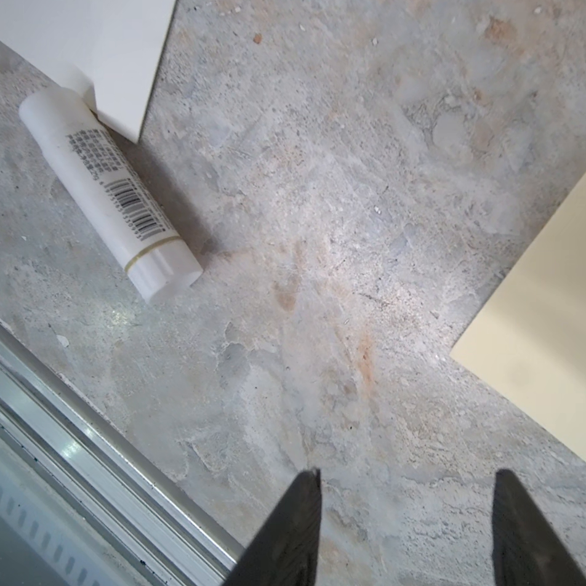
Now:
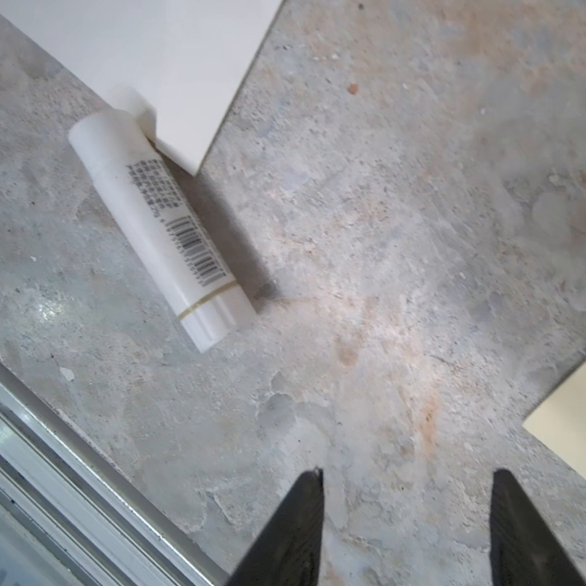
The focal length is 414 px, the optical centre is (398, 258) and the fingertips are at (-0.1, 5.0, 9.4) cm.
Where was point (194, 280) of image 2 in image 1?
[132, 235]
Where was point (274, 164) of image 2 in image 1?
[201, 122]
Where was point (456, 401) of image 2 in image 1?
[387, 337]
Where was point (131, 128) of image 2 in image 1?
[75, 103]
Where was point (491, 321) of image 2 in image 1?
[409, 252]
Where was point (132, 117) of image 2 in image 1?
[78, 95]
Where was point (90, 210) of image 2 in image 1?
[60, 188]
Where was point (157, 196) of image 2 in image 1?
[97, 161]
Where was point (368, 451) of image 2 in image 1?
[316, 393]
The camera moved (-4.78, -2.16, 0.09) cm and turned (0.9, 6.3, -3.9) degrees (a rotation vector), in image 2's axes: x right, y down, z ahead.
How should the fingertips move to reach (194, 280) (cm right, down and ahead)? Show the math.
In image 1: (132, 235)
Lens distortion: small
Corrected for the turn = (132, 235) rotated by (-0.9, -6.3, 3.9) degrees = (65, 219)
Parallax in x = 65 - 194 = -129 px
Pixels from centre = 65 - 398 = -333 px
Depth = (focal length · move right - pixels from centre · move ahead) / parallax = (414 · (-4.78) - (-333) · 0.09) / (-129) = (-1978.92 - (-29.97)) / (-129) = -1948.95 / (-129) = 15.1 cm
Right of the camera = (x - centre x) · depth / focal length = (194 - 398) · 15.1 / 414 = -7.4 cm
Down from the camera = (y - centre y) · depth / focal length = (280 - 258) · 15.1 / 414 = 0.8 cm
From the fingertips = (right, down, depth) - fingertips = (-7.4, 0.8, 15.1) - (-0.1, 5.0, 9.4) = (-7.3, -4.2, 5.7) cm
Is that point where the fingertips would close? no
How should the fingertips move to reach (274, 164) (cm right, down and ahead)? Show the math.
In image 1: (201, 122)
Lens distortion: small
Corrected for the turn = (201, 122) rotated by (-0.9, -6.3, 3.9) degrees = (154, 106)
Parallax in x = 154 - 274 = -120 px
Pixels from centre = 154 - 398 = -244 px
Depth = (focal length · move right - pixels from centre · move ahead) / parallax = (414 · (-4.78) - (-244) · 0.09) / (-120) = (-1978.92 - (-21.96)) / (-120) = -1956.96 / (-120) = 16.3 cm
Right of the camera ≈ -4.9 cm
Down from the camera ≈ -3.5 cm
From the fingertips = (right, down, depth) - fingertips = (-4.9, -3.5, 16.3) - (-0.1, 5.0, 9.4) = (-4.8, -8.5, 6.9) cm
Is that point where the fingertips would close? no
